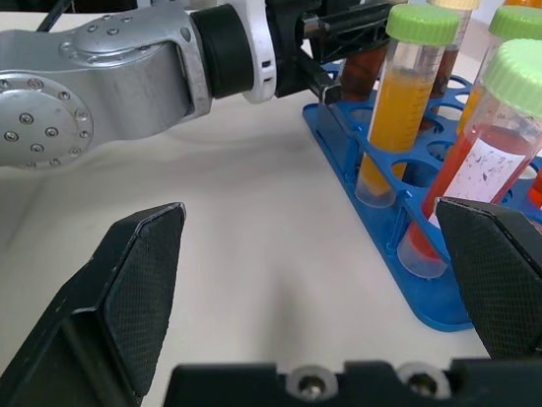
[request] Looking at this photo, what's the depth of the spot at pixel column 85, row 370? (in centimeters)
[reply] 6.2 cm
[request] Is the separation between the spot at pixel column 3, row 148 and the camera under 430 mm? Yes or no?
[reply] Yes
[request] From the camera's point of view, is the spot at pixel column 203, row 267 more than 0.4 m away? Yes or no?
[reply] No
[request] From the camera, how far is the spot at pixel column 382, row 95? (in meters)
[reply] 0.211 m
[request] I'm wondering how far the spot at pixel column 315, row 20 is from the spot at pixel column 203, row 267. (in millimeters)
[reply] 147 mm
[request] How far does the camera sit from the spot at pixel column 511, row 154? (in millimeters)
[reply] 139 mm
